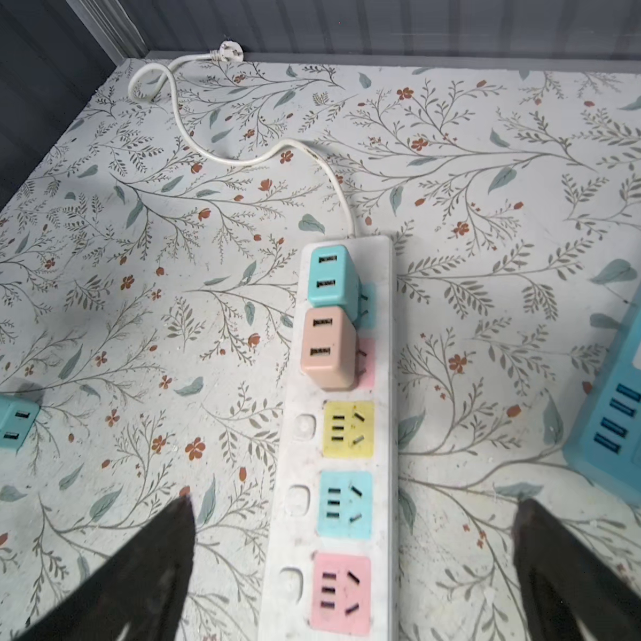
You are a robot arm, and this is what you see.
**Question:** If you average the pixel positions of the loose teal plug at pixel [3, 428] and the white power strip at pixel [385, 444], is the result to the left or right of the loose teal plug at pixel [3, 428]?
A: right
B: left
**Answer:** A

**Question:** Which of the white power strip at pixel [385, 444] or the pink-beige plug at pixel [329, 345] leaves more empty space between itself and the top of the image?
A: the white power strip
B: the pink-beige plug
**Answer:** A

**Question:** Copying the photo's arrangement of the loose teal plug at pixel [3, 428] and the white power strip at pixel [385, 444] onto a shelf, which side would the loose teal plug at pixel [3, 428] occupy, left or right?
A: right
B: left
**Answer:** B

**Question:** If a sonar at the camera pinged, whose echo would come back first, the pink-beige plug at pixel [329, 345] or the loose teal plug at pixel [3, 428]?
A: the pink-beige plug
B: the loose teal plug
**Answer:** A

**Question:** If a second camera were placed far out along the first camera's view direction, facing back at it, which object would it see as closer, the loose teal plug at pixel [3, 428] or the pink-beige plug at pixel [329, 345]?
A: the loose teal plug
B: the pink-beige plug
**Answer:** A

